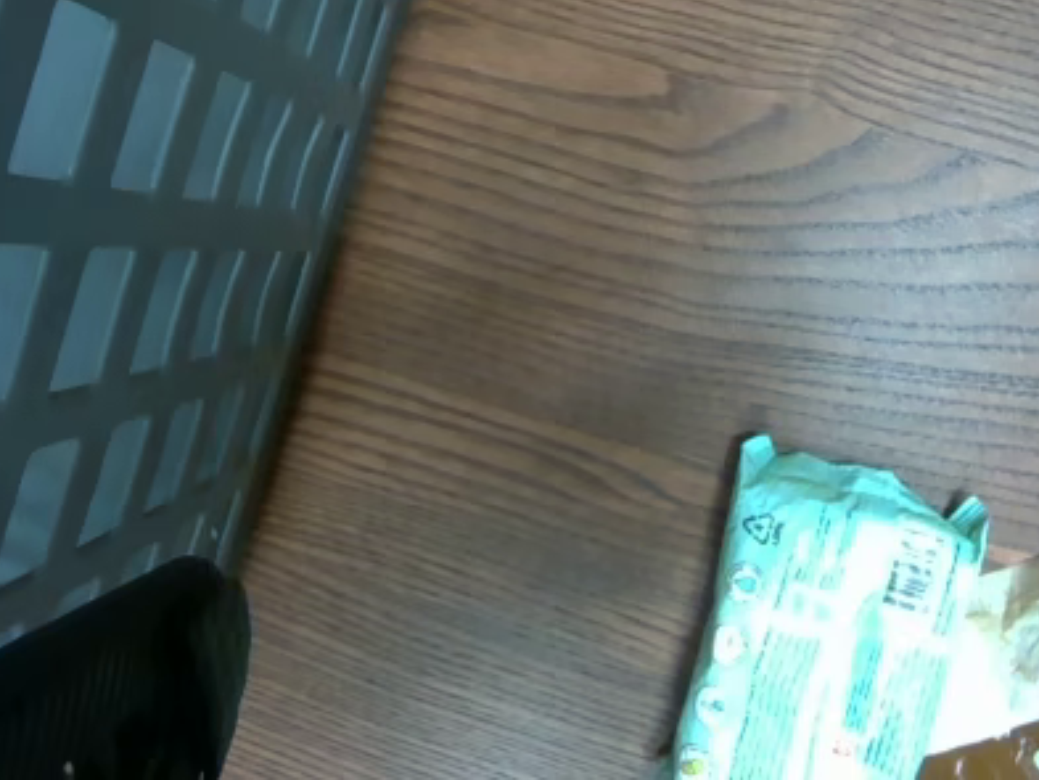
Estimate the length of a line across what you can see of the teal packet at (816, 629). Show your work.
Real size: about 7.1 cm
Edge pixels: (715, 605), (947, 660)
Size in pixels = sqrt((947 - 715)^2 + (660 - 605)^2) = 238 px
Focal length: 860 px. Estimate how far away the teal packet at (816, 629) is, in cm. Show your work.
Distance from the camera = focal length * real size / size in pixels = 860 * 7.1 / 238 = 25.7 cm
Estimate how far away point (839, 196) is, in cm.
27.8
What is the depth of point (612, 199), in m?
0.283
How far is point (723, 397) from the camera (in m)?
0.282
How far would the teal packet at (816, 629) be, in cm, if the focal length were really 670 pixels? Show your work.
Distance from the camera = focal length * real size / size in pixels = 670 * 7.1 / 238 = 20.0 cm
